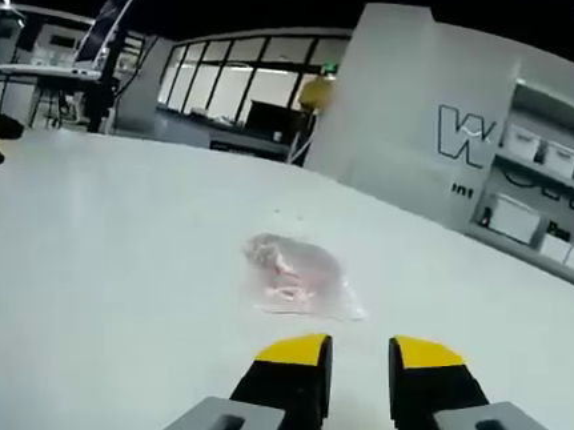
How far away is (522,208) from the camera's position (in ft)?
5.36

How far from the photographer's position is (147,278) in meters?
0.17

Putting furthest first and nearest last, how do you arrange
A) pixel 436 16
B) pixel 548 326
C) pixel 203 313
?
pixel 436 16
pixel 548 326
pixel 203 313

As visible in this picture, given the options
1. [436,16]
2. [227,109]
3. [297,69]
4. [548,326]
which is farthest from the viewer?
[227,109]

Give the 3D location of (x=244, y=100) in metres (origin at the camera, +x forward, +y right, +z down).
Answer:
(4.614, -0.821, -1.974)

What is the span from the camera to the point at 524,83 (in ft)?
4.45

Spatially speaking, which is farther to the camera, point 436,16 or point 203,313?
point 436,16

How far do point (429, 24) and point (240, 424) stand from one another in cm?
345.1

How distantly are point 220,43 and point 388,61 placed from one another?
154.49 inches

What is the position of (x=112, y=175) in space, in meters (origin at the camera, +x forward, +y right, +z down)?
(0.334, -0.249, -0.051)

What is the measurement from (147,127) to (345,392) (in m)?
2.92

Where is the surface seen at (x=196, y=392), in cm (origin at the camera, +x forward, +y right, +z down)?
(10.3, -4.5, 7.8)

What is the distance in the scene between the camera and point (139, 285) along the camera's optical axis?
161 mm

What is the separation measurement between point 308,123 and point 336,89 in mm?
590

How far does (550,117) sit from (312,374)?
9.504 feet

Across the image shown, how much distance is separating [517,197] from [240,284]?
280.0 cm

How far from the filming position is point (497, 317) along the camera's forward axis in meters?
0.24

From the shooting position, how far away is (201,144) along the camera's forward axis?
223.8 cm

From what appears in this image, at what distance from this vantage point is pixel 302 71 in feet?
13.01

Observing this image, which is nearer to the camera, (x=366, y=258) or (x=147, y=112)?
(x=366, y=258)

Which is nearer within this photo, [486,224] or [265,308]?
[265,308]

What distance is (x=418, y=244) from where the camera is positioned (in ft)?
1.57

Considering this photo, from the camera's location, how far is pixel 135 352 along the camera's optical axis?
0.366ft
